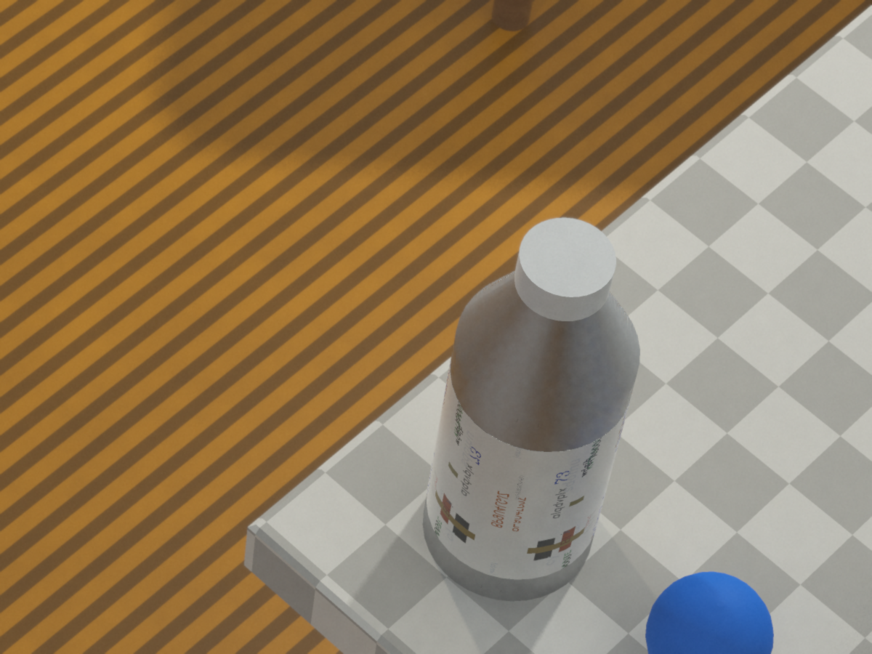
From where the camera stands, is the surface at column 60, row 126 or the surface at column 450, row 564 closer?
the surface at column 450, row 564

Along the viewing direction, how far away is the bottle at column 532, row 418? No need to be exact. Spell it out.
one hundred one centimetres

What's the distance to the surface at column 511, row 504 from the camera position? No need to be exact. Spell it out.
one hundred five centimetres

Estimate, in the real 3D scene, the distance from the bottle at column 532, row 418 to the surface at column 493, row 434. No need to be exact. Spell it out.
two centimetres

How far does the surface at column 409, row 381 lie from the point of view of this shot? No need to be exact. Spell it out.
two hundred fourteen centimetres

